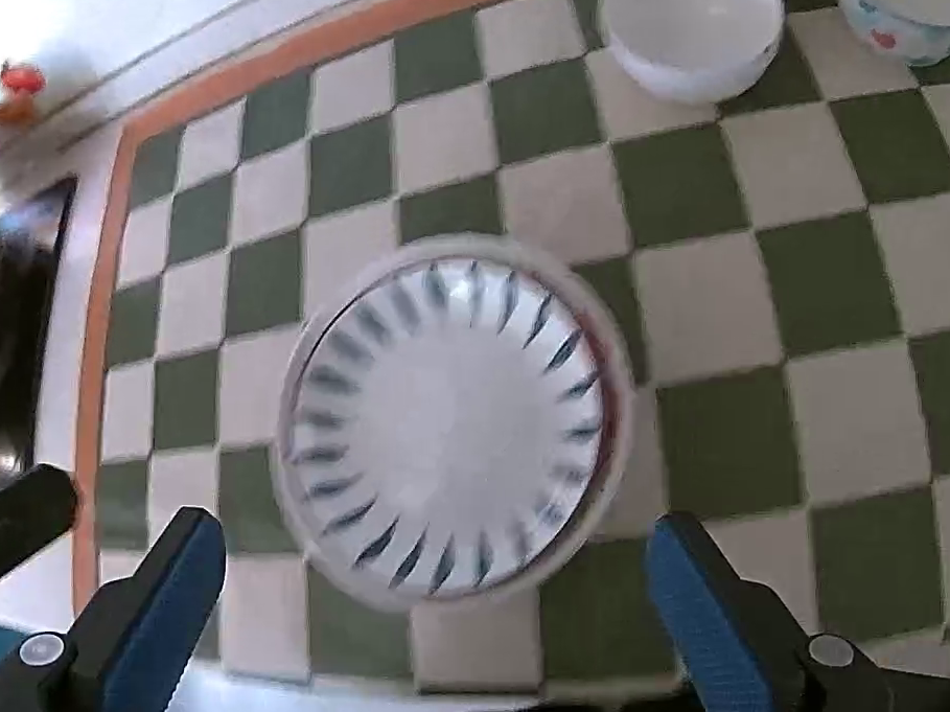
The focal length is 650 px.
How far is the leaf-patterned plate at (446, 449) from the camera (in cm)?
37.0
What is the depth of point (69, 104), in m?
0.643
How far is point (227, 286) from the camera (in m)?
0.503
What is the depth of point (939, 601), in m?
0.250
